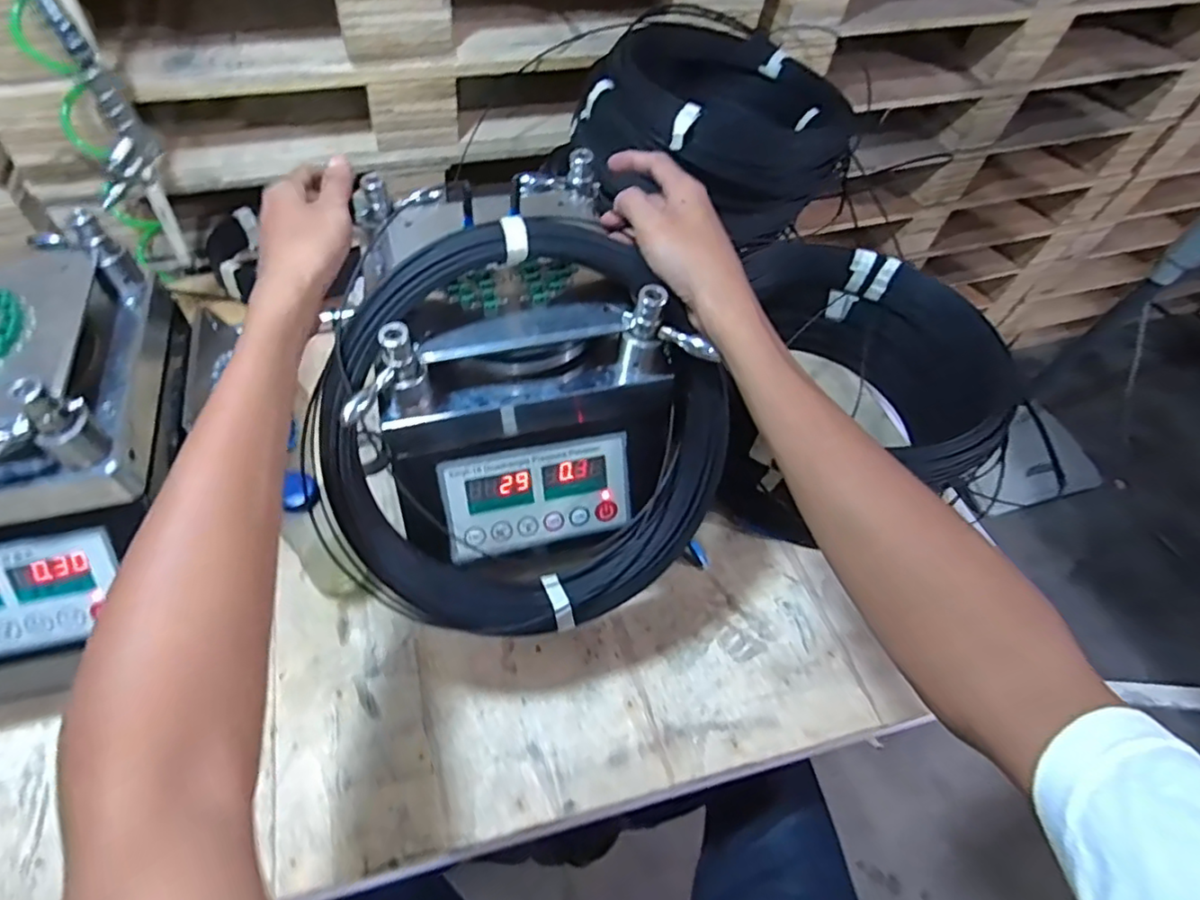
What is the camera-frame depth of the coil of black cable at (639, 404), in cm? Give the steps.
Edges: (304, 426), (728, 426)
True size across the view ≈ 31.3 cm
Size in the image = 728 - 304 = 424 px
Focal length ≈ 610 px
Distance from the camera = focal length × true size / size in the image = 610 × 31.3 / 424 = 45.0 cm
